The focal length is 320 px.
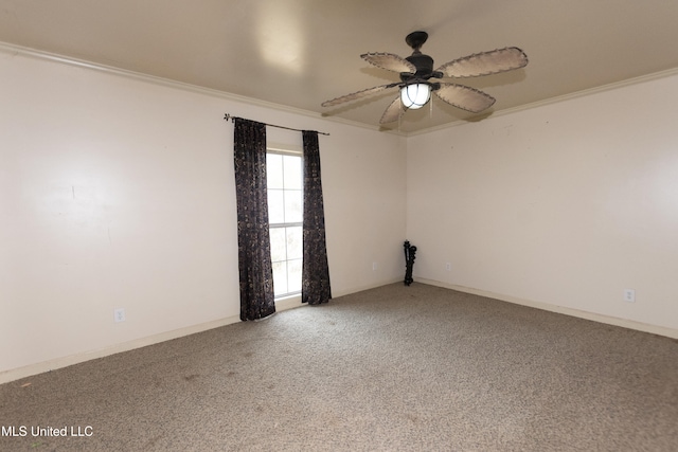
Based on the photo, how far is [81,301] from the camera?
2.74 metres

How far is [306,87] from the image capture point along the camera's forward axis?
3.31 meters

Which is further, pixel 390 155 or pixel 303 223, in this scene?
pixel 390 155

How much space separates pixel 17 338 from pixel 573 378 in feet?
14.1

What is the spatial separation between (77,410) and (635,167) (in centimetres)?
521

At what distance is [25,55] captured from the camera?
8.07 ft

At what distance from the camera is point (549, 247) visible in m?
3.88

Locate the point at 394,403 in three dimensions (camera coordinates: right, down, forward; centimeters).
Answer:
(37, 119, 212)

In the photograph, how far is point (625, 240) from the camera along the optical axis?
334cm

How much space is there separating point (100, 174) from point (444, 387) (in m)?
3.33

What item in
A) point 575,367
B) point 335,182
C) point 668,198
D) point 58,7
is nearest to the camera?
point 58,7

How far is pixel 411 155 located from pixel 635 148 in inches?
112

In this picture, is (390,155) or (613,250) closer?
(613,250)

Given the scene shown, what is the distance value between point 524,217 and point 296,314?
10.3 feet

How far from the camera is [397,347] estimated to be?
9.68 feet

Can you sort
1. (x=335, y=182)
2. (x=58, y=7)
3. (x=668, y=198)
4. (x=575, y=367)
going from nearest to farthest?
1. (x=58, y=7)
2. (x=575, y=367)
3. (x=668, y=198)
4. (x=335, y=182)

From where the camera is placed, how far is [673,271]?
3.08 meters

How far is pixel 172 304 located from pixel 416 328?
2539 mm

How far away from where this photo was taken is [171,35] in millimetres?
2289

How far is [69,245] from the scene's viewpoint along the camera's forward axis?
8.80 feet

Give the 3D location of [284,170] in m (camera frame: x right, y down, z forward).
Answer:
(-0.70, -0.71, 4.11)

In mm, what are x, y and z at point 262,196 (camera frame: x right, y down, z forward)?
(-885, -342, 3668)

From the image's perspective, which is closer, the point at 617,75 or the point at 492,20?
the point at 492,20
